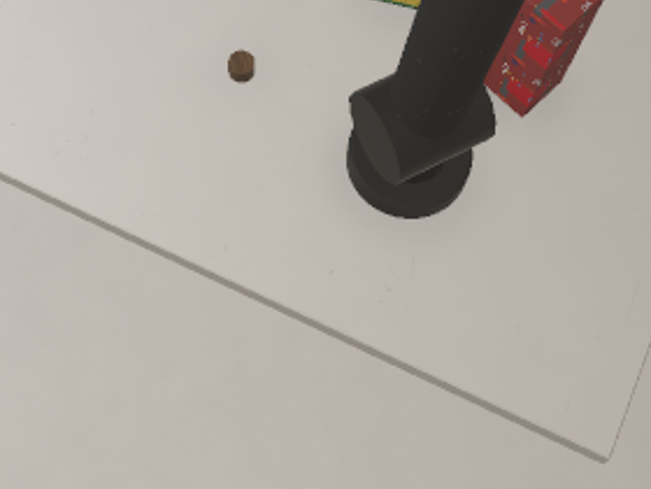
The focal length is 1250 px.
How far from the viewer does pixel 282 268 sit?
1320mm

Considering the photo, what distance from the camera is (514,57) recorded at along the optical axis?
131.6cm

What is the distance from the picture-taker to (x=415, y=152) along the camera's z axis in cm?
121.4

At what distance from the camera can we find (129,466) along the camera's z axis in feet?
6.708

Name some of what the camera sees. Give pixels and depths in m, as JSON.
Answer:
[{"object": "box", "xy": [545, 33], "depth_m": 1.241}]

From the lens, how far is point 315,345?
213.3 cm

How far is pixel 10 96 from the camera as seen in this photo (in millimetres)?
1366

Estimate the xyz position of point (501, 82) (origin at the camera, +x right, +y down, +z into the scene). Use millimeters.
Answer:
(193, -178, 1377)

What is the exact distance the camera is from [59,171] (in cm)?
134.0

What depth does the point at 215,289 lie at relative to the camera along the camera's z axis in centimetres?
215.4
